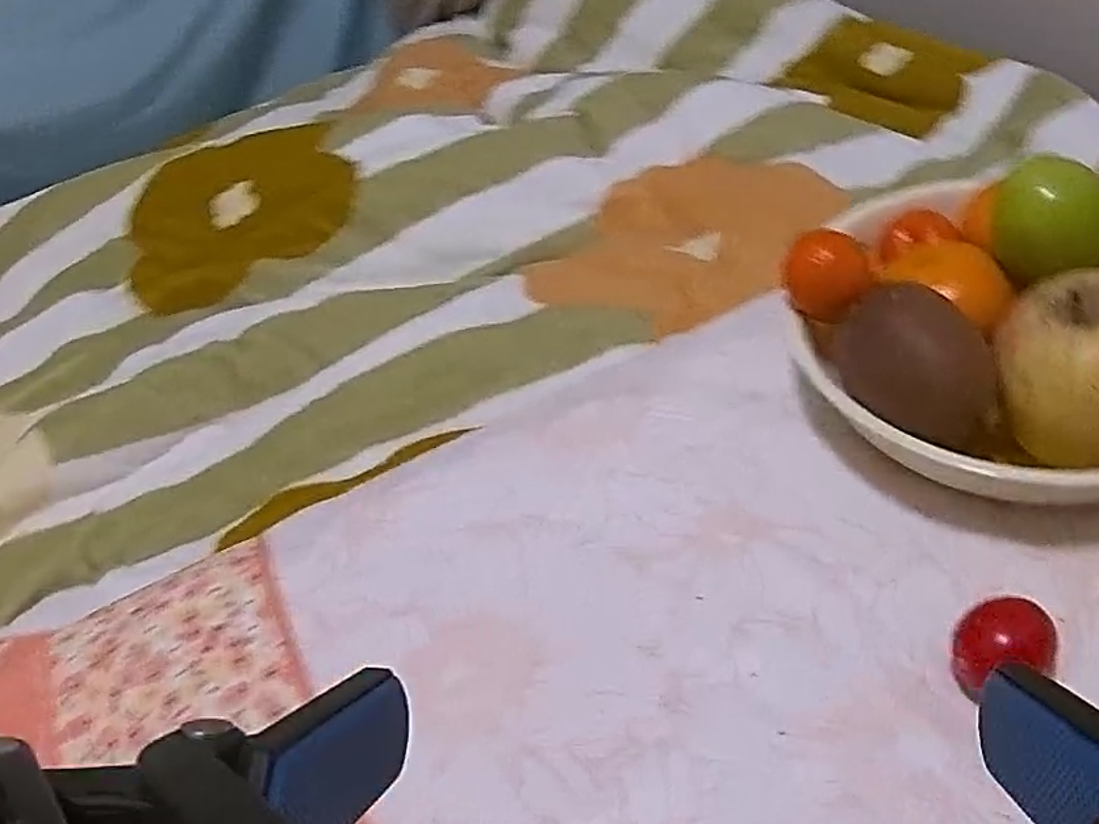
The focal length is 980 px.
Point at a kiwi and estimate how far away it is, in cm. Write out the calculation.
Location: (910, 359)
Edge pixels: (847, 315), (994, 410)
Apparent size = √((994 − 847)² + (410 − 315)²) = 175 px
Actual size ≈ 6.1 cm
Distance = focal length × actual size / apparent size = 980 × 6.1 / 175 = 34.2 cm
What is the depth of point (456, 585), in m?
0.346
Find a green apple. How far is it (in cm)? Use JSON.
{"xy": [1056, 217], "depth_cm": 34.1}
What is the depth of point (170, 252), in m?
0.858
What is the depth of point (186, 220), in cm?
87.5
